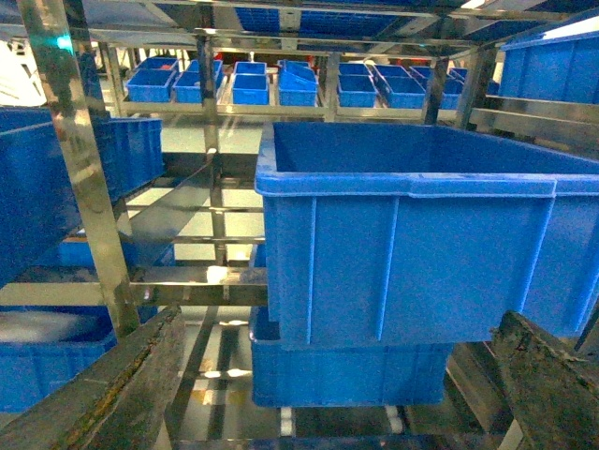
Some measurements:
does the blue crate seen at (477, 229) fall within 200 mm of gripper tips no
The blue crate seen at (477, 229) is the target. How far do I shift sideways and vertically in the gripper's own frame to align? right by 135 mm; down by 86 mm
